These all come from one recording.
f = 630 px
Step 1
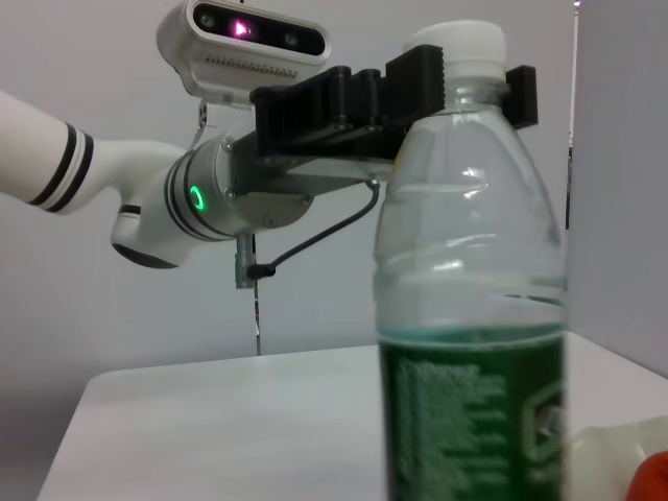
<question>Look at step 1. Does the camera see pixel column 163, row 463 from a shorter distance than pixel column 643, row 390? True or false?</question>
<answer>True.</answer>
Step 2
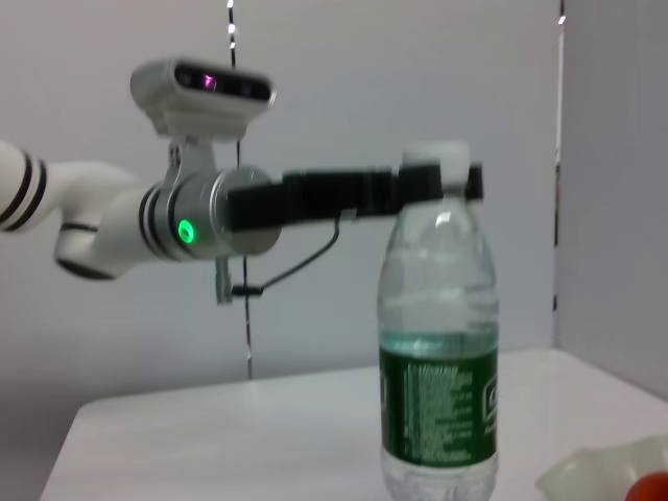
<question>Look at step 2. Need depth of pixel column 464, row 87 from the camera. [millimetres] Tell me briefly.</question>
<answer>The camera is 765 mm from pixel column 464, row 87.</answer>
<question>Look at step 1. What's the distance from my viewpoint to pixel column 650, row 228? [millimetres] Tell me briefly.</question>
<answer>About 669 mm from the camera.</answer>
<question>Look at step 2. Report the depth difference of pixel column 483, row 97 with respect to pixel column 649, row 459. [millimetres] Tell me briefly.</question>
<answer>Pixel column 483, row 97 is farther by 337 mm.</answer>
